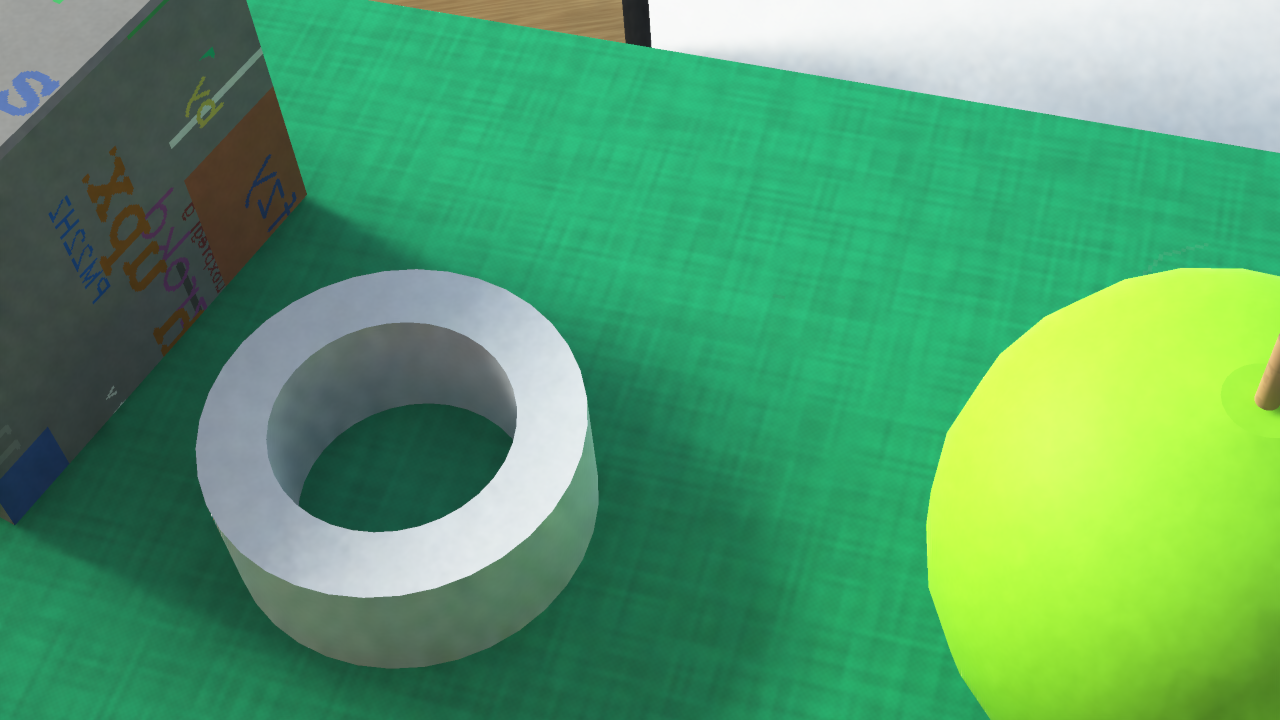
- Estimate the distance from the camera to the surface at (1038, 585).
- Roughly 0.18 m.
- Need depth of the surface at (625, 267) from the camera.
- The camera is 0.26 m from the surface at (625, 267).
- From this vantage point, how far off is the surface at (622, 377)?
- It's roughly 0.25 m from the lens.
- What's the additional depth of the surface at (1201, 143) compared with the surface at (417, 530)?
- Around 0.05 m deeper.
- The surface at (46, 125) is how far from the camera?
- It's roughly 0.22 m from the lens.
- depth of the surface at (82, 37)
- Looks like 0.22 m.
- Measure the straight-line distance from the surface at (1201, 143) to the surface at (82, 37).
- 0.16 m
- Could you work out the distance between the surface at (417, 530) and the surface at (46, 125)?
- Approximately 0.07 m.
